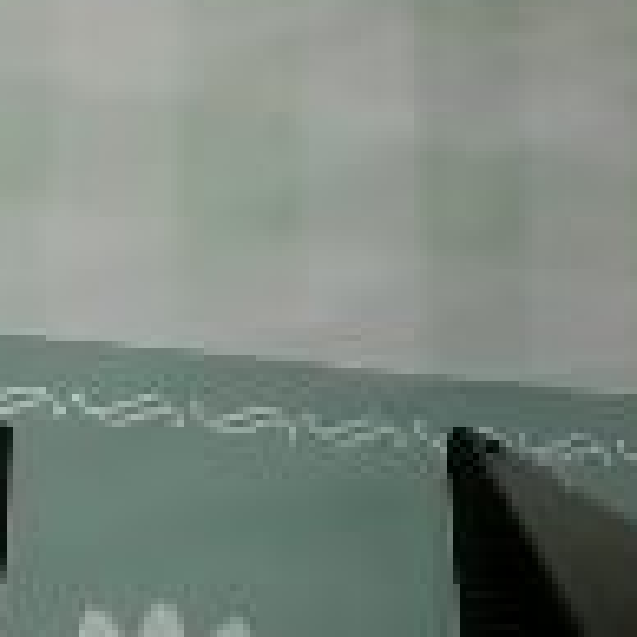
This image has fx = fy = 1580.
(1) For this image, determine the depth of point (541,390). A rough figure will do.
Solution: That's 0.50 metres.
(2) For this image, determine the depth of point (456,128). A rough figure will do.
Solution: That's 0.51 metres.
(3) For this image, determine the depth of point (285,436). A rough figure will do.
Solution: That's 0.46 metres.
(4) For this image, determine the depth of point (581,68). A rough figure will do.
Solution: That's 0.53 metres.
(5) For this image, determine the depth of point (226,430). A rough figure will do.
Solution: That's 0.46 metres.
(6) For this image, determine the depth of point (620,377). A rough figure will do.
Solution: That's 0.51 metres.
